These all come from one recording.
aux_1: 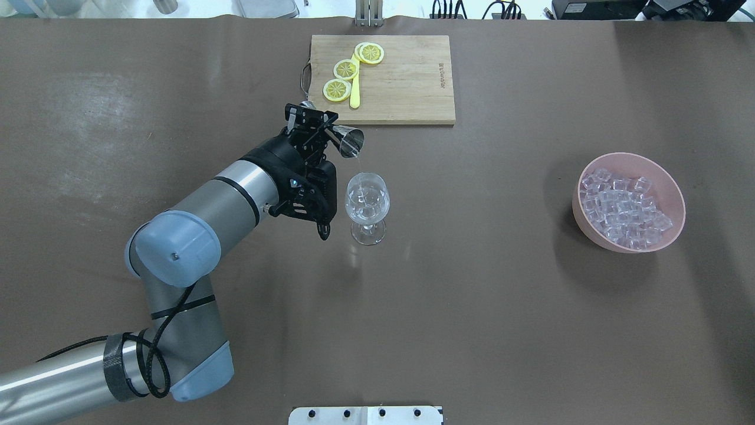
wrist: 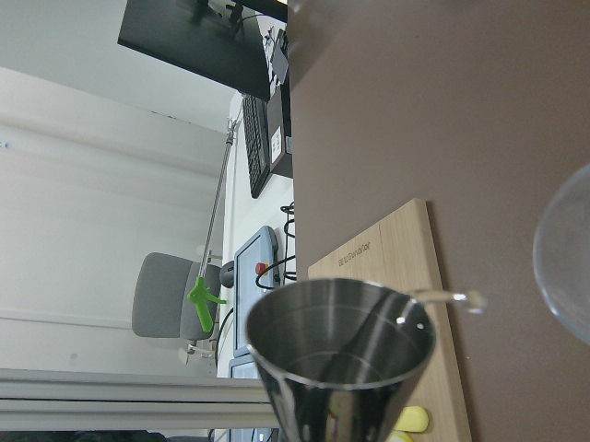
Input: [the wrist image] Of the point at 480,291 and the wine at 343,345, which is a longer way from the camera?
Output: the point at 480,291
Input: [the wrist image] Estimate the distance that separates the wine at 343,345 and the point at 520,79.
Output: around 32.5 cm
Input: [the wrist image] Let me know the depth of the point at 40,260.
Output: around 230.2 cm
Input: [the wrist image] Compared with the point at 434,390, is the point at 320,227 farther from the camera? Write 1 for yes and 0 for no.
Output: 1
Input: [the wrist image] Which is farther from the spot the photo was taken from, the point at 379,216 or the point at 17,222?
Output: the point at 17,222
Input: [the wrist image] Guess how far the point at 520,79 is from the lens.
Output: around 40.0 cm
